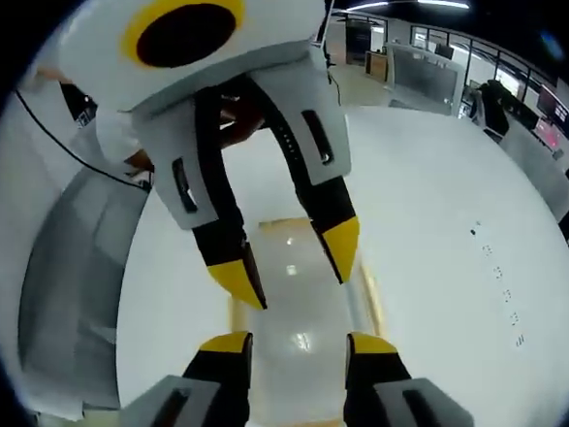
[request] What depth does the camera see the container at column 294, row 302 at in metres? Tell me briefly.
[reply] Depth: 0.210 m.
[request] What's the distance to the surface at column 437, row 289 from the camera position in metres? Answer in a sentence.
[reply] It's roughly 0.187 m from the lens.
[request] which of the surface at column 167, row 134 and the surface at column 254, row 192 does the camera see from farther away
Answer in a sentence.
[reply] The surface at column 254, row 192 is farther.
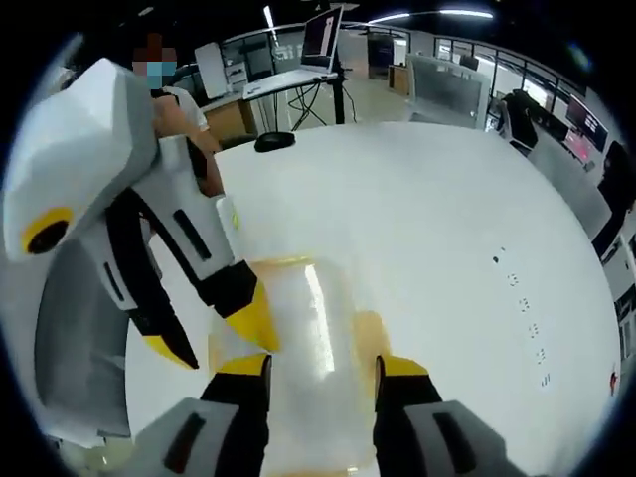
[request] What depth does the camera see the stand at column 339, row 101 at in metres? Tell me briefly.
[reply] Depth: 0.639 m.
[request] What's the distance to the surface at column 224, row 115 from the camera position in metres? Answer in a sentence.
[reply] It's roughly 1.250 m from the lens.
[request] which of the surface at column 306, row 362 and the surface at column 321, row 128 does the camera see from farther away
Answer in a sentence.
[reply] The surface at column 321, row 128 is farther.
